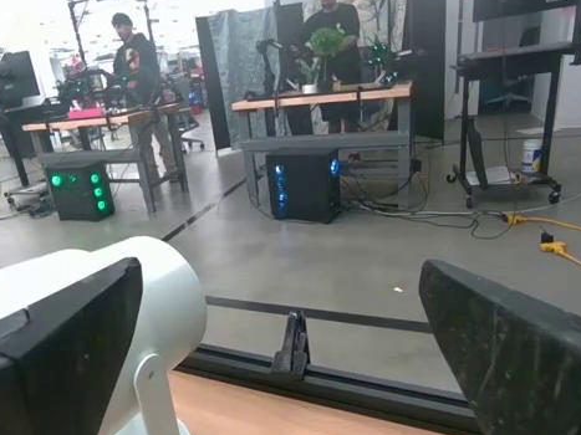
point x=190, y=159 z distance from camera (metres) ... 4.7
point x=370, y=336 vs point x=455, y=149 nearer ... point x=370, y=336
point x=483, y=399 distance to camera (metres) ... 0.1
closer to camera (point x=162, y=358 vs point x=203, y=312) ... point x=162, y=358
